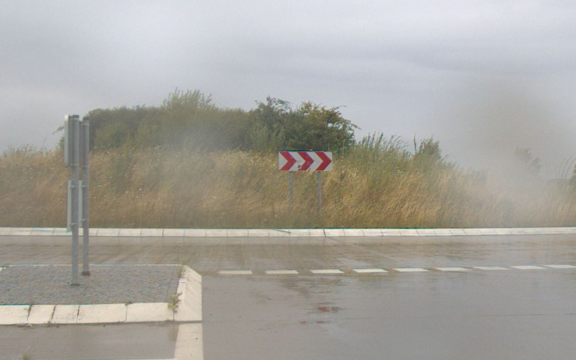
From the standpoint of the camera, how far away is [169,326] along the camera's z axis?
30.7ft

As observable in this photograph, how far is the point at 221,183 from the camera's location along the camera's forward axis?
26160 mm

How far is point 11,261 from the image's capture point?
5.54 metres

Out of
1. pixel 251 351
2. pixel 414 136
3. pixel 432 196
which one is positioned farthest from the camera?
pixel 414 136

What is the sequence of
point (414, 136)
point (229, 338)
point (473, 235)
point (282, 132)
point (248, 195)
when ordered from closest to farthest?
point (229, 338), point (473, 235), point (248, 195), point (282, 132), point (414, 136)

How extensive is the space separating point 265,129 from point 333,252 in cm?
1413

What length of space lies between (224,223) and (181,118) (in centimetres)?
1690

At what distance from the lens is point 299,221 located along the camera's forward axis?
889 inches

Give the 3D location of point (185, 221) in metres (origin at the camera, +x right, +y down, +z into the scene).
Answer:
(-2.64, 1.04, 22.80)

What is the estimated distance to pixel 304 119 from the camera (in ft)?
135

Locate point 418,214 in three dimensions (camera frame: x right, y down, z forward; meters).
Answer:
(3.60, 0.92, 23.67)

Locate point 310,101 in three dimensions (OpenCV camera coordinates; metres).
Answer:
(1.11, -3.66, 42.35)

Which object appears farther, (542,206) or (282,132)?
(282,132)

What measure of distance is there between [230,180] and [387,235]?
531 cm

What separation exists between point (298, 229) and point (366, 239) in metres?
1.74

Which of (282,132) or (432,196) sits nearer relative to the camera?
(432,196)

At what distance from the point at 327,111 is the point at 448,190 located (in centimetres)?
1424

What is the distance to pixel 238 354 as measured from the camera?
7.80 meters

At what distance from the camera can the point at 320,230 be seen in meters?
21.5

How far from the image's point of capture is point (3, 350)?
5.54 metres

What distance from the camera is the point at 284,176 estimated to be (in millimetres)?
26667

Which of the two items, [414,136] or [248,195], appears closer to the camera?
[248,195]

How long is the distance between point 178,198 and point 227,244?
4087mm
